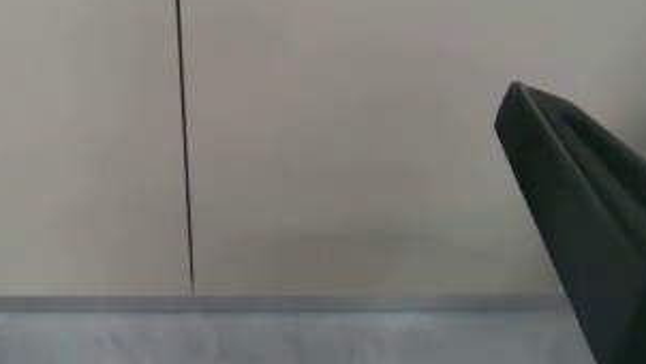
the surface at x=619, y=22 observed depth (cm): 47.7
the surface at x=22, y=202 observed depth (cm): 51.6
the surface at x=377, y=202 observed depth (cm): 56.9
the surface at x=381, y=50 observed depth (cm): 46.1
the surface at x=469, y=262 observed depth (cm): 64.6
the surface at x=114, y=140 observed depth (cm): 48.3
